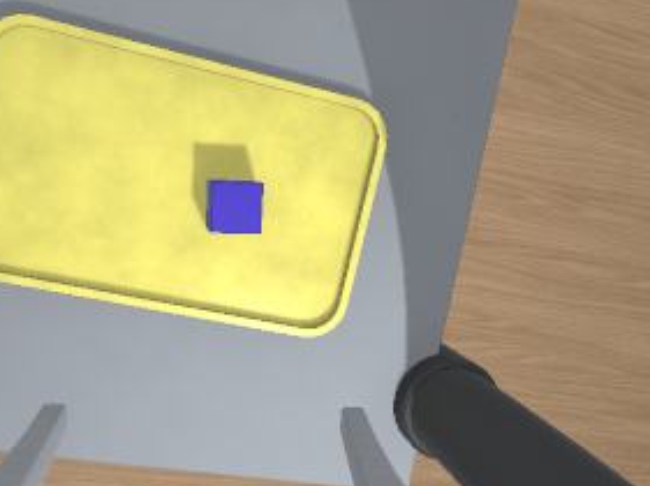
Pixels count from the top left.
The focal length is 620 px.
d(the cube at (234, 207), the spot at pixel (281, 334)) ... 0.125 m
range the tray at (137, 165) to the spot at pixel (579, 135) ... 1.115 m
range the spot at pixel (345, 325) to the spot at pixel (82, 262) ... 0.222 m
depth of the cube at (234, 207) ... 0.446 m
